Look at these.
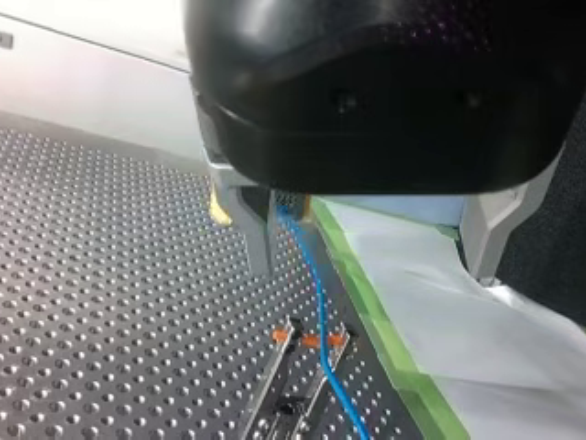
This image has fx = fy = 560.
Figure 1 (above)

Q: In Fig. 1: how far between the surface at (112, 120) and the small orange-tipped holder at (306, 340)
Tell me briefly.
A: Straight line: 1091 mm.
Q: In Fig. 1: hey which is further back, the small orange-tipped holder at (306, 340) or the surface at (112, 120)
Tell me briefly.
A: Probably the surface at (112, 120).
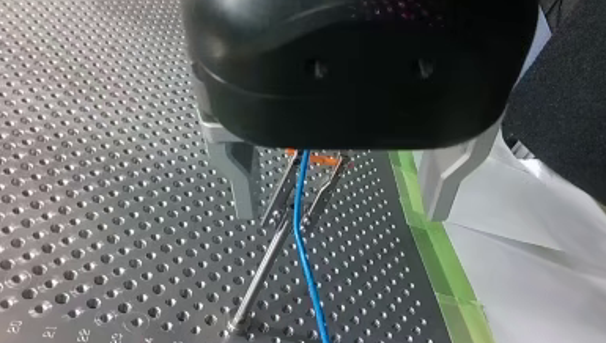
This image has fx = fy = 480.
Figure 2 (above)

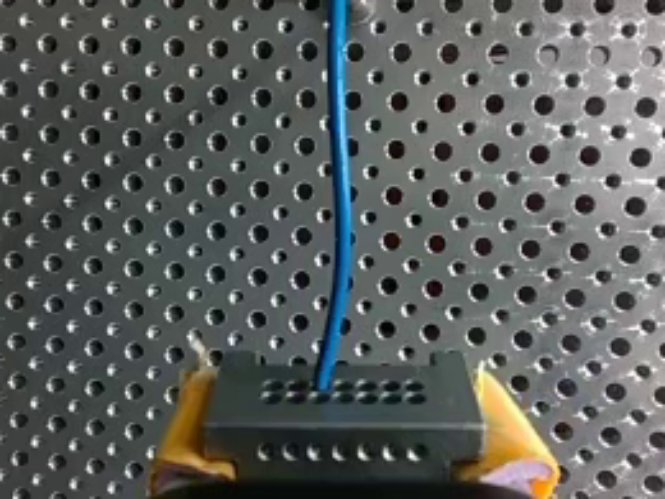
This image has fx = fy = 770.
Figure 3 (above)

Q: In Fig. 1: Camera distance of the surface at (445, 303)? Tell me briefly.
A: Around 716 mm.
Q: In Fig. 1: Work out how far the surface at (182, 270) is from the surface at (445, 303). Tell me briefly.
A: Close to 356 mm.
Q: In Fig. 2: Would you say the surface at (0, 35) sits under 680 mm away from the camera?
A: Yes.
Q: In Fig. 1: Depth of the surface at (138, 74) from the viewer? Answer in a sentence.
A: The camera is 1185 mm from the surface at (138, 74).
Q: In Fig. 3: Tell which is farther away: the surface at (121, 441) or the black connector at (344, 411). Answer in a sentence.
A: That would be the surface at (121, 441).
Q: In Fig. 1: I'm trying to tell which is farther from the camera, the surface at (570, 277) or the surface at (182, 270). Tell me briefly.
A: Looks like the surface at (570, 277).
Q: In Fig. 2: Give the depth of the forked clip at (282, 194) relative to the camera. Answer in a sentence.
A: That's 271 mm.
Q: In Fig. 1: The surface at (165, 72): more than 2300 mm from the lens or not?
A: No.
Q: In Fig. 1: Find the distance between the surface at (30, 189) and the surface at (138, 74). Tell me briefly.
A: About 652 mm, straight-line.
